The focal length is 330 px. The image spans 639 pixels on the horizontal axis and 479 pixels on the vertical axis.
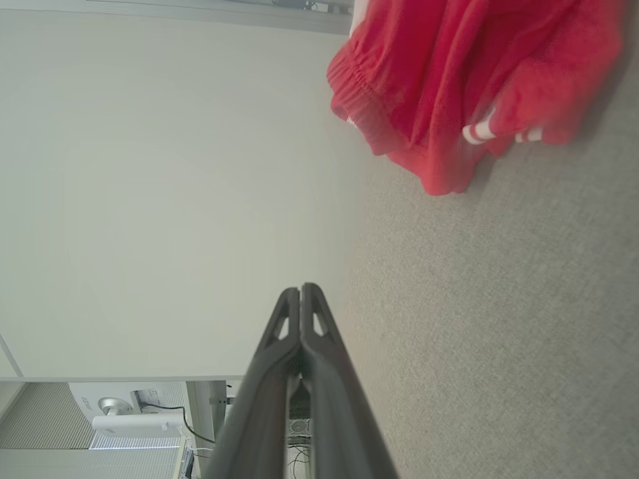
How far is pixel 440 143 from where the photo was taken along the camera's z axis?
0.170 meters

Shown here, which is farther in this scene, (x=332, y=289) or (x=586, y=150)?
(x=332, y=289)

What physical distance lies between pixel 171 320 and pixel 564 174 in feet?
2.924

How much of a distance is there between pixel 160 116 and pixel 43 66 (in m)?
0.213

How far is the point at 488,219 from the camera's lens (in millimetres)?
185

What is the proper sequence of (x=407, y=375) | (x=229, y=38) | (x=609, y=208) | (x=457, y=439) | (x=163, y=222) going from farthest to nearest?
(x=163, y=222), (x=229, y=38), (x=407, y=375), (x=457, y=439), (x=609, y=208)

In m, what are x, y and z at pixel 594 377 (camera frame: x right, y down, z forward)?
(0.107, 0.054, 0.131)

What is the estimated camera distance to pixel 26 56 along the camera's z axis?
0.525 m

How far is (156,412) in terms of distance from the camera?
4.619 feet

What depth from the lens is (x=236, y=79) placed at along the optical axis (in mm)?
625

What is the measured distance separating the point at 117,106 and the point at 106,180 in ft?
0.516

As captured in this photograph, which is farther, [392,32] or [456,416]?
[456,416]

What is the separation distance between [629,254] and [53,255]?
93.6 centimetres

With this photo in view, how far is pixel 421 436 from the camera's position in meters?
0.258

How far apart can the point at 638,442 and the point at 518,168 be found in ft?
0.385

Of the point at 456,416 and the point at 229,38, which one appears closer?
the point at 456,416

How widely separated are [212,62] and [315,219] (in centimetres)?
39.1

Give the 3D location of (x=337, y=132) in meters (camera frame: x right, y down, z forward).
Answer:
(0.037, -0.228, 0.698)

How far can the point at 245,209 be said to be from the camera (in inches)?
29.25

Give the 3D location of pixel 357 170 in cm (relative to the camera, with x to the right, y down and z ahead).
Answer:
(8.2, -15.4, 73.8)

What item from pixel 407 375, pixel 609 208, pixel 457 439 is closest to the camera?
pixel 609 208

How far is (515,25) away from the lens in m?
0.137

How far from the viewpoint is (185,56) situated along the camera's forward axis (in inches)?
23.14
